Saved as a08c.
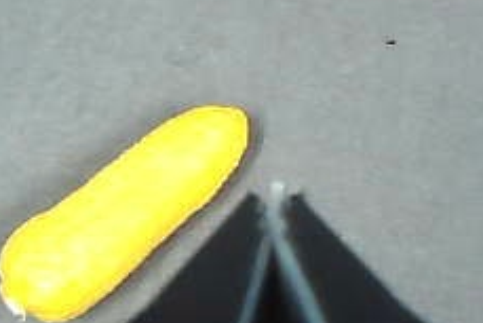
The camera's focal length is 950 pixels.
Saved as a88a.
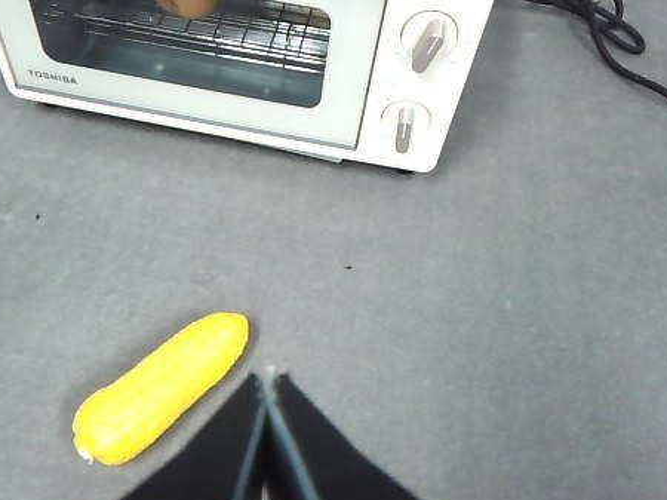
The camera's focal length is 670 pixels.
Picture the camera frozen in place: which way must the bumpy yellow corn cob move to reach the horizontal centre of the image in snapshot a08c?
right
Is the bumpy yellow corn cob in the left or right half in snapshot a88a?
left
